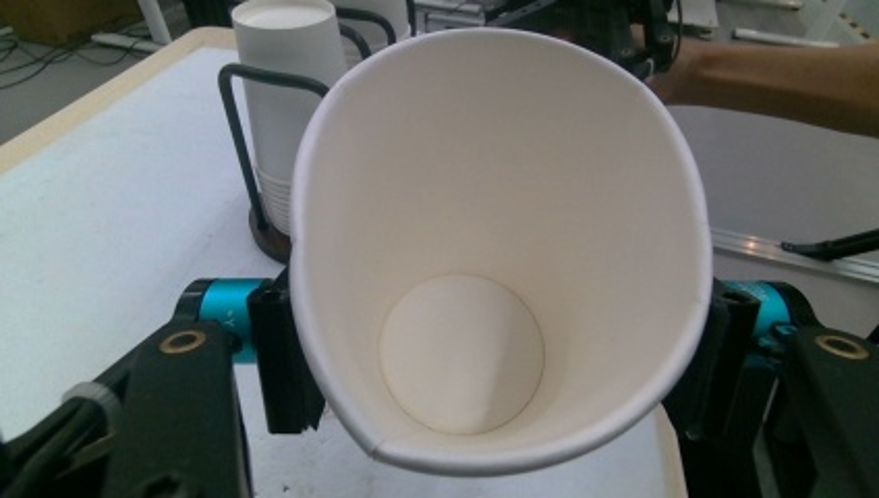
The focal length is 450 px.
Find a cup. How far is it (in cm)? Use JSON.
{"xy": [498, 250], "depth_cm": 12.6}
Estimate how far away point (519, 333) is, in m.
0.14
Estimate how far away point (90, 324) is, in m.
0.27
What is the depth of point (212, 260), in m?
0.31
